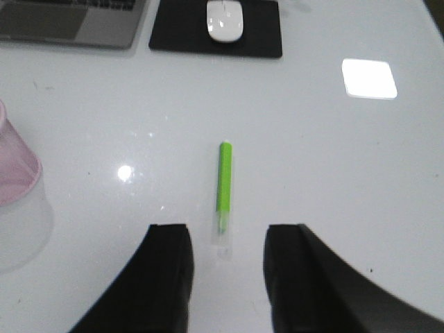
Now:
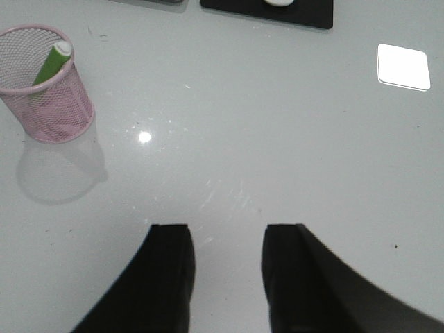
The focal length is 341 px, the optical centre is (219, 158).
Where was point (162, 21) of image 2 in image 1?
[112, 66]
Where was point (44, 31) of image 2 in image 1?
out of view
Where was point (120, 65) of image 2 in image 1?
[69, 116]
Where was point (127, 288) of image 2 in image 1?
on the gripper
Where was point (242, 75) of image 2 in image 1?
[197, 112]
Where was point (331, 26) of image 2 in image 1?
[281, 55]
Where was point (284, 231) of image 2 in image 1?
on the gripper
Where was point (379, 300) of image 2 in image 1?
on the gripper
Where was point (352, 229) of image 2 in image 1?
hidden
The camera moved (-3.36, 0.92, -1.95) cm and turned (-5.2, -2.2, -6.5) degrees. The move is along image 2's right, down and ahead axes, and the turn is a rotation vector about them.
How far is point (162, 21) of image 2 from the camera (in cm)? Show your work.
In image 1: (112, 66)
Lens distortion: small
With the camera's turn undone = (112, 66) rotated by (5.2, 2.2, 6.5) degrees = (136, 22)
Disparity in x = 136 - 162 = -26 px
Pixels from centre = 136 - 219 = -83 px
Depth = (focal length × move right - pixels from centre × move ahead) / disparity = (341 × (-3.36) - (-83) × (-1.95)) / (-26) = (-1145.76 - 161.85) / (-26) = -1307.61 / (-26) = 50.3 cm
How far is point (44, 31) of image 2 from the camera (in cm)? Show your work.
In image 1: out of view, so can't triangulate
Estimated depth ≈ 35.6 cm
